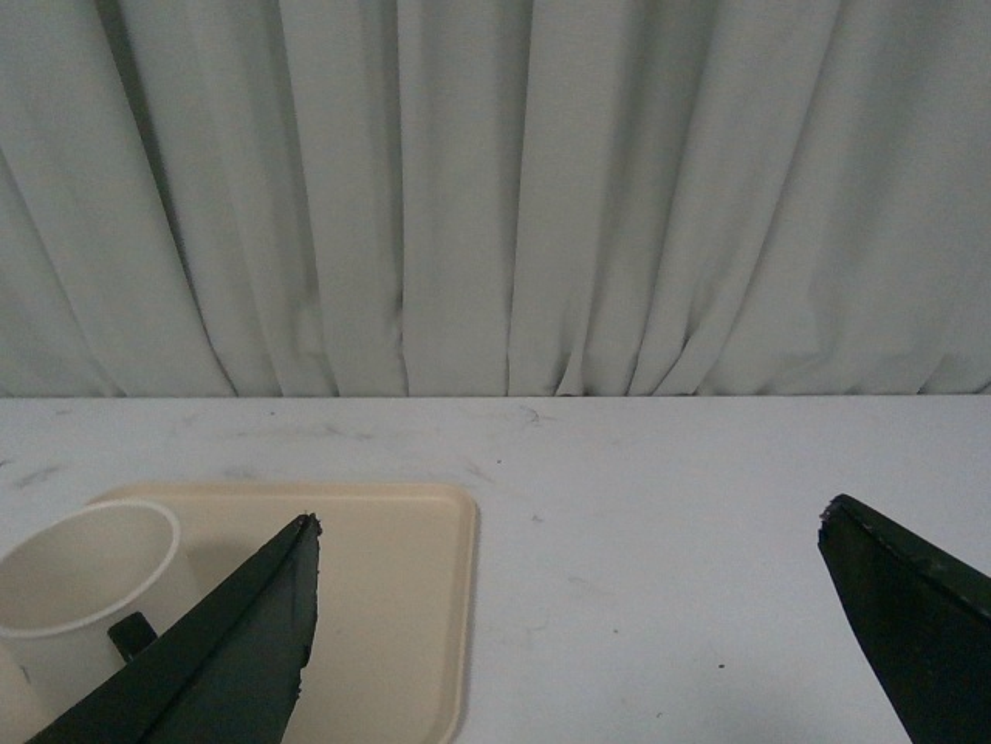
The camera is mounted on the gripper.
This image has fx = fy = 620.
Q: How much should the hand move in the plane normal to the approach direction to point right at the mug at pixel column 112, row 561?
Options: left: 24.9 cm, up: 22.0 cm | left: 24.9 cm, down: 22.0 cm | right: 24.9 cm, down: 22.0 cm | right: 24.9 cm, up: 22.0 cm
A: left: 24.9 cm, down: 22.0 cm
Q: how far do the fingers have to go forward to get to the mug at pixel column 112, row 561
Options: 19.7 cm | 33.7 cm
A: 19.7 cm
